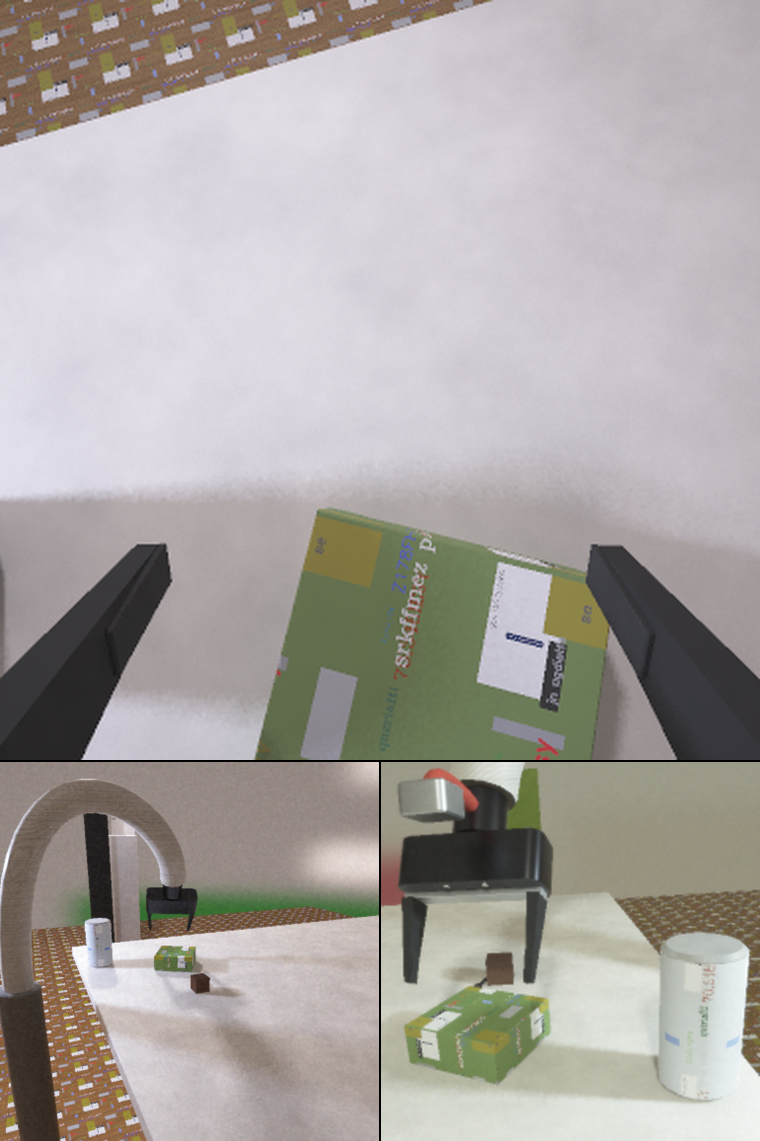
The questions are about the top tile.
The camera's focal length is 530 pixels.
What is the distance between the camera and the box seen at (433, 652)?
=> 16.6 centimeters
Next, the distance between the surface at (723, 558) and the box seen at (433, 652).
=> 12.3 centimeters
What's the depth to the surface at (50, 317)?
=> 23.8 centimeters
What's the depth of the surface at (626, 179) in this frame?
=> 24.3 centimeters
